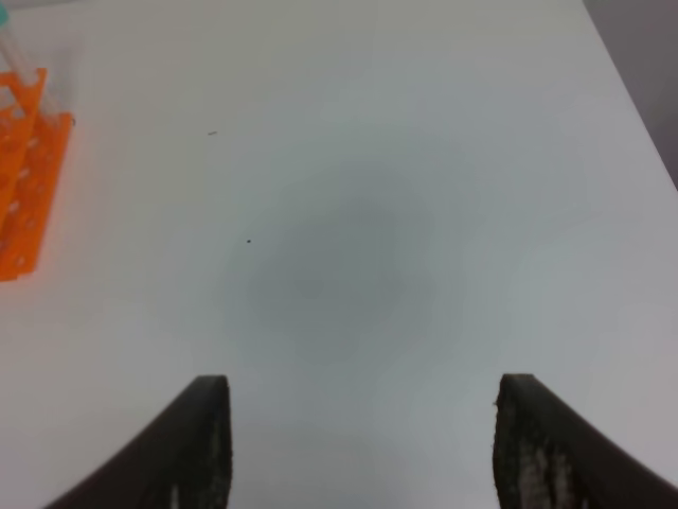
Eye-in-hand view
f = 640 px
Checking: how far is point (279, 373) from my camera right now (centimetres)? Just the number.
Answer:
40.8
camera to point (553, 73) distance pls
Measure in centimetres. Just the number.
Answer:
55.6
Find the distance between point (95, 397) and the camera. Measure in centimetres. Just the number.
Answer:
10.6
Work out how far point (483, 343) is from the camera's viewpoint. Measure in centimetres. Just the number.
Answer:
41.1
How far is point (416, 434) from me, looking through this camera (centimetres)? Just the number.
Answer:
37.9
